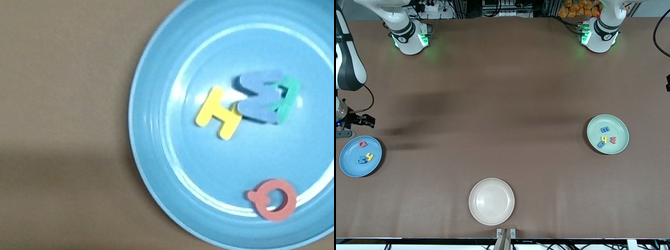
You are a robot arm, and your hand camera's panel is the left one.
Operator: How far is the red rounded letter located at (273, 200) to the green letter located at (287, 99)? Report lengths in cm. Leave out the unit.
Robot: 7.7
Operator: To pick up the red rounded letter located at (273, 200), how wide is it across? Report lengths in cm. Leave out the unit.
Robot: 3.3
